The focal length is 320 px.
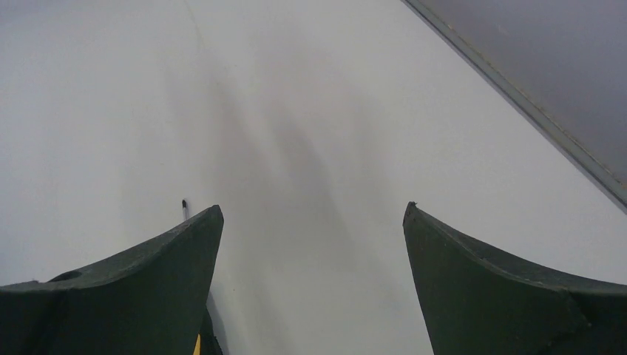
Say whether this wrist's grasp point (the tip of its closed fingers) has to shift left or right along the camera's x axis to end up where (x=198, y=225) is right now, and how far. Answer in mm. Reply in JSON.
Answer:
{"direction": "left", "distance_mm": 42}

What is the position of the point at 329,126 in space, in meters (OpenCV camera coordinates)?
(0.011, -0.043, 0.272)

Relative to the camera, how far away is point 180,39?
347 mm

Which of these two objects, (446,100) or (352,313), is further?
(446,100)

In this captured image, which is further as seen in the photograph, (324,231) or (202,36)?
(202,36)

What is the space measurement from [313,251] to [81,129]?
0.839ft

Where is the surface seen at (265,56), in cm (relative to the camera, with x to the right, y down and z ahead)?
(-5.1, -12.1, 31.9)

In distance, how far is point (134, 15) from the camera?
0.375 m

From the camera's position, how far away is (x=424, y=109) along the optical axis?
10.62 inches

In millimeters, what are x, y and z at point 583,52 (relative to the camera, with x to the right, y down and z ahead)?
(223, -104, 263)

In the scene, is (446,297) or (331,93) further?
(331,93)

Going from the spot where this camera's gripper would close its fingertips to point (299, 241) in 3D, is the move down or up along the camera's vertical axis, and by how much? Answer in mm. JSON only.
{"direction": "down", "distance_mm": 29}

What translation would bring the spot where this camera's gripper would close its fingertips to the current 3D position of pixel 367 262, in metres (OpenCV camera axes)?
(0.037, 0.041, 0.068)

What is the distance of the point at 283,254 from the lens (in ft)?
0.744

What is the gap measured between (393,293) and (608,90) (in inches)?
9.81

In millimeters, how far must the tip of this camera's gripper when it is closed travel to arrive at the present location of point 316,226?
86

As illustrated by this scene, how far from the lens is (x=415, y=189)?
0.237 meters

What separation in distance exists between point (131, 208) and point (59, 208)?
0.066m

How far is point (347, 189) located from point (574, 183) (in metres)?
0.164

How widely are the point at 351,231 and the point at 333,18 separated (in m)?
0.231

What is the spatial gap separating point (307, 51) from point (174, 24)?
16.7 centimetres

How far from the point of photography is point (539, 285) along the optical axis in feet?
0.207

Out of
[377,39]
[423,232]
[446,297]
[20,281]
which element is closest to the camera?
[446,297]

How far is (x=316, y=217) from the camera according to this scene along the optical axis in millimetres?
236

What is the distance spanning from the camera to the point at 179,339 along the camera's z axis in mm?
101

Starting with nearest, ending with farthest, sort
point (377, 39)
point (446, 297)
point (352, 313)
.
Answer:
point (446, 297), point (352, 313), point (377, 39)

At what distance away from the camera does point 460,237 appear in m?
0.105
